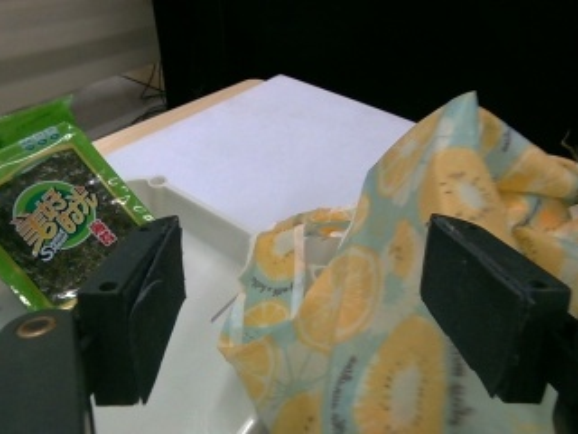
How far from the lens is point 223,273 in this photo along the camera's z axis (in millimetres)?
301

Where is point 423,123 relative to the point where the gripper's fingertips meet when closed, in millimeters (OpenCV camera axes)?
(60, -51, 74)

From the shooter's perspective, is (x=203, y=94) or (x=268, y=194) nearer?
(x=268, y=194)

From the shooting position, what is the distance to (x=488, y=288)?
7.7 centimetres

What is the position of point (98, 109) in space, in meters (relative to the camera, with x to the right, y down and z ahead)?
(-0.950, -0.536, 1.892)

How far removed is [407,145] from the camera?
191mm

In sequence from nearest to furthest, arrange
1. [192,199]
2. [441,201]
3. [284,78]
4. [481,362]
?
[481,362] → [441,201] → [192,199] → [284,78]

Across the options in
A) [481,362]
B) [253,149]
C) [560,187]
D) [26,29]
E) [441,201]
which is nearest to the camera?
[481,362]

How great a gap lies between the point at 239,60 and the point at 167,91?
0.310 metres

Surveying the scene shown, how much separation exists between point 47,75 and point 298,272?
1586mm

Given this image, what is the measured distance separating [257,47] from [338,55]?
1.149ft

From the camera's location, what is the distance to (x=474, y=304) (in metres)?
0.081

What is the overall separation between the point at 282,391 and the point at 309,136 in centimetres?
35.9

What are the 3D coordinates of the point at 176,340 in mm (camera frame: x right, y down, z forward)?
(-75, 82, 254)

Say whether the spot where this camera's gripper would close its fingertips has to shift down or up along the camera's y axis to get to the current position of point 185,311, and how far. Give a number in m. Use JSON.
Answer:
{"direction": "down", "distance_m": 0.059}

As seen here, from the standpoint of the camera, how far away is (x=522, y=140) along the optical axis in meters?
0.229

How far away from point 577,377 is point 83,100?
7.392 ft

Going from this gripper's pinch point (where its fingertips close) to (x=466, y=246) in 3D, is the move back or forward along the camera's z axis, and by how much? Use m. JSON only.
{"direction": "back", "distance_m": 0.029}

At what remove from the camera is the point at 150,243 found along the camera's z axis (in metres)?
0.083

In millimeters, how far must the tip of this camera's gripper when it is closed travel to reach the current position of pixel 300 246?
135

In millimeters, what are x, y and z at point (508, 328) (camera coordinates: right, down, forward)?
(39, 20, 71)

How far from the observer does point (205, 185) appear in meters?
0.391

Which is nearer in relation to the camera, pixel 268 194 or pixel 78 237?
pixel 78 237

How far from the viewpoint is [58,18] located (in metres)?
1.360

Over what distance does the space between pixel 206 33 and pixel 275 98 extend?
1.024m

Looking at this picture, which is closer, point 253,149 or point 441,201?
point 441,201

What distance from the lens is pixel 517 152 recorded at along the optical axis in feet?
0.747
